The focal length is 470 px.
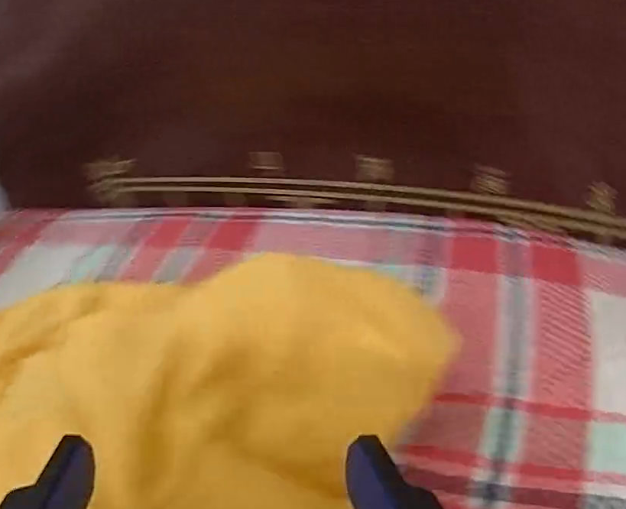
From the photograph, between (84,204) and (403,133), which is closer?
(403,133)

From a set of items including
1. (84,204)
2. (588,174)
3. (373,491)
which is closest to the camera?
(373,491)

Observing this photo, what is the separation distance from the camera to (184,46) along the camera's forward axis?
28.8 centimetres

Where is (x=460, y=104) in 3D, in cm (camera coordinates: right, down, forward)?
(9.1, -9.2, 26.8)

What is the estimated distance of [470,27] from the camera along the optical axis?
23.4 cm

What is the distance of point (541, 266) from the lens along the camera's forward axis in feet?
0.886

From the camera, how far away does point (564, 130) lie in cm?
25.1

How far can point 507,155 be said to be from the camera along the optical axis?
279 millimetres

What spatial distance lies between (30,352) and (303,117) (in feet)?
0.737

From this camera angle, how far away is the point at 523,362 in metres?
0.220

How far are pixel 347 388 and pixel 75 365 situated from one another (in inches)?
5.18

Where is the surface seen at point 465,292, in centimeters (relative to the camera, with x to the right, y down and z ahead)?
(8.9, 1.9, 26.3)

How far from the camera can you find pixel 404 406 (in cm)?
17.4

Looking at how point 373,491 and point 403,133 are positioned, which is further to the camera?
point 403,133

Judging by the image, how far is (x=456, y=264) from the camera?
0.923 ft

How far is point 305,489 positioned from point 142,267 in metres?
0.205

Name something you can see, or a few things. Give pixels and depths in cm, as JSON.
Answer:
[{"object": "dark wooden headboard", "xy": [350, 74], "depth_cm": 27.7}, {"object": "bed", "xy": [579, 335], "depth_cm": 22.7}, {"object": "yellow polo shirt", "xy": [160, 417], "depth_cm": 17.4}]

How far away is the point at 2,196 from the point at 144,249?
234mm
